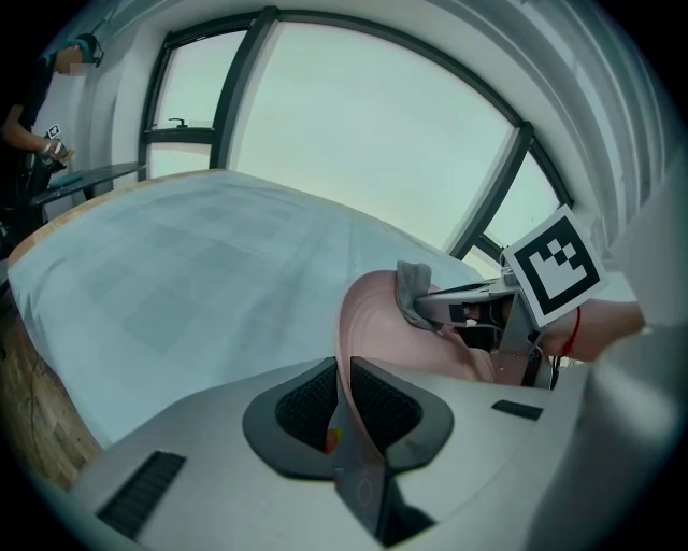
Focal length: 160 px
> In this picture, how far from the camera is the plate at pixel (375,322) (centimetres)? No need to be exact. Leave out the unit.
17
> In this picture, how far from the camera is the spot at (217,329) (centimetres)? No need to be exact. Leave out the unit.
10
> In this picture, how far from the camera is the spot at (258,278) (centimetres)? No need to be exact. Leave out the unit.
16
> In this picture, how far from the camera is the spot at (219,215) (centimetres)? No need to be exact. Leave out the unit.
23
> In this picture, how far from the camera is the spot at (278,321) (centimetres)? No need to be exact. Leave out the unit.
13
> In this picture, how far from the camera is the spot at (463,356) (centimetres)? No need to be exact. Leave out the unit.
17
